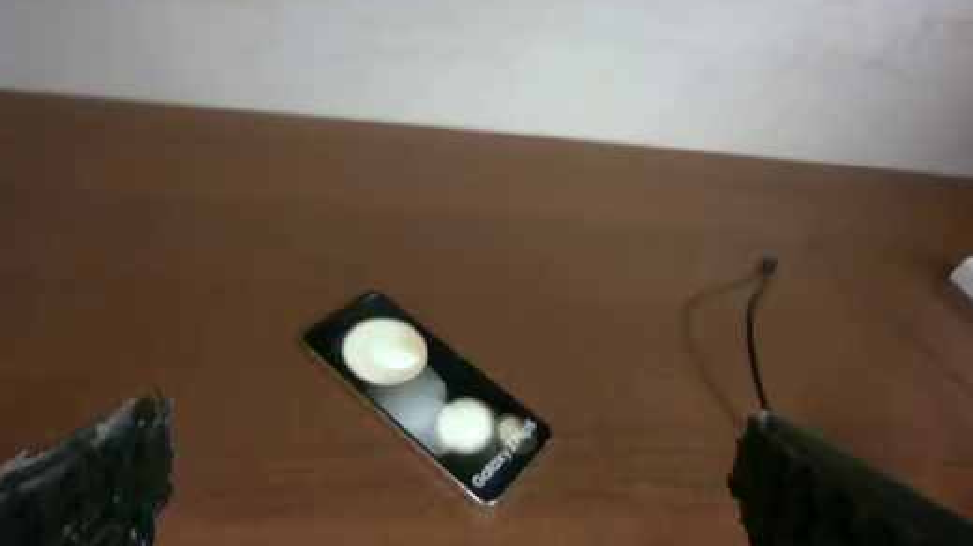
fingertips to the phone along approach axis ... 217 mm
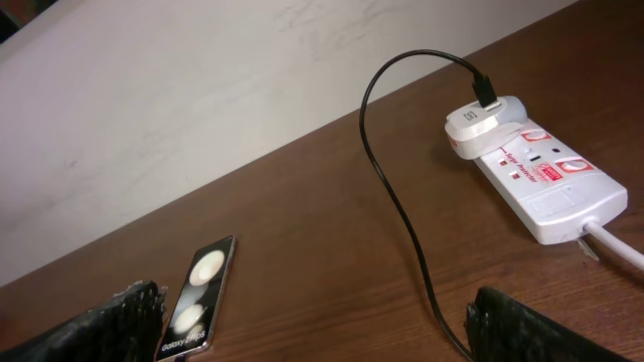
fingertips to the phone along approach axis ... 173 mm
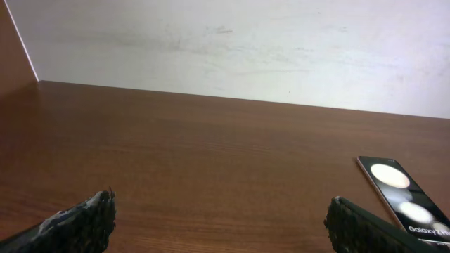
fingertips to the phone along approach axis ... 148 mm
